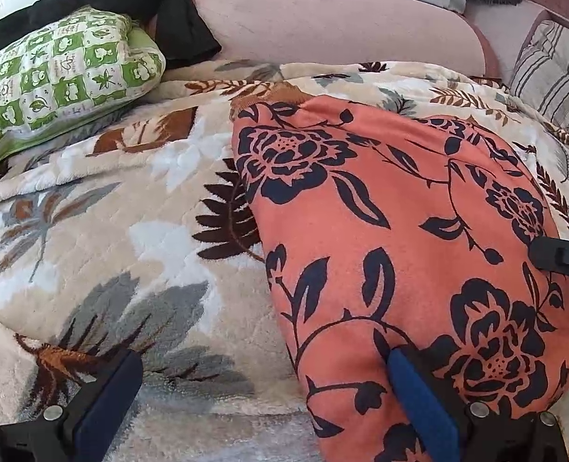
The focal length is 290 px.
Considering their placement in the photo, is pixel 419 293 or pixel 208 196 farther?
pixel 208 196

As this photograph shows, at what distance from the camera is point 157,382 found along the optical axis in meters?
0.107

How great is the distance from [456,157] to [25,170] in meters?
0.483

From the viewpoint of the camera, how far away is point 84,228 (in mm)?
194

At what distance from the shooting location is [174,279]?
16.4 cm

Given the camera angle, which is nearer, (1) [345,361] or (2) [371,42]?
(1) [345,361]

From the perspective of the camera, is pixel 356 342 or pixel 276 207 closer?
pixel 356 342

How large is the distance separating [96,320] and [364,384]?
15.0 cm

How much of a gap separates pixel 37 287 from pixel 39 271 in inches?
0.64

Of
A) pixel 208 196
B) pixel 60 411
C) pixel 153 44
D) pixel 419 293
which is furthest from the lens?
pixel 153 44

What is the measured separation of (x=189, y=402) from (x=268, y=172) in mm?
122

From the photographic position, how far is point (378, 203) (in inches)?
5.07

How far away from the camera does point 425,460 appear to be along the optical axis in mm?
68

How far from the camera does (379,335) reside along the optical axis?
101mm

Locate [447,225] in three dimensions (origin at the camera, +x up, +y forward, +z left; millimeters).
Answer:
(5, 131, -83)

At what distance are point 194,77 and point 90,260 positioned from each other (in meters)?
0.354

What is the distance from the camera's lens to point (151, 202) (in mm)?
215

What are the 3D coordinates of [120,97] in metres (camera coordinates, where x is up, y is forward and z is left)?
(0.183, 0.306, 0.208)

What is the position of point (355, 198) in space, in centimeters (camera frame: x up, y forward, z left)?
(1.5, 13.1, -3.3)

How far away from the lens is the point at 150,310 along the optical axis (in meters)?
0.148

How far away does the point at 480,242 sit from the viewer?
125 millimetres

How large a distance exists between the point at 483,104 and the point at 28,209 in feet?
2.347

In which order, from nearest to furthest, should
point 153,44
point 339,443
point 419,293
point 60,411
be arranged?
point 60,411 → point 339,443 → point 419,293 → point 153,44
